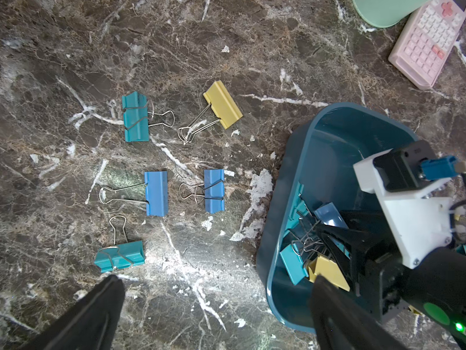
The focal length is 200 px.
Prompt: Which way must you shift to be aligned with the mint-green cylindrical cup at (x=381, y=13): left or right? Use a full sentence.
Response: The lateral correction needed for the mint-green cylindrical cup at (x=381, y=13) is to the right.

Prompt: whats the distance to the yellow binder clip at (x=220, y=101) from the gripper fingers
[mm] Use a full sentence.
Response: The Euclidean distance from the gripper fingertips to the yellow binder clip at (x=220, y=101) is 199 mm.

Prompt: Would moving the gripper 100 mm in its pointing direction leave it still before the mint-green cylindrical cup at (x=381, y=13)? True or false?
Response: True.

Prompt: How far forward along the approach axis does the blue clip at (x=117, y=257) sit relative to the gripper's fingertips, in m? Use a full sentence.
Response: Along the gripper's pointing direction, the blue clip at (x=117, y=257) lies ahead of the fingertips by 0.099 m.

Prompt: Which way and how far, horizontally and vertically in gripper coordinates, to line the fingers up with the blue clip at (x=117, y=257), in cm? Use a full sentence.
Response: The sideways and vertical offset from the gripper's axis to the blue clip at (x=117, y=257) is 11.2 cm to the left and 9.3 cm down.

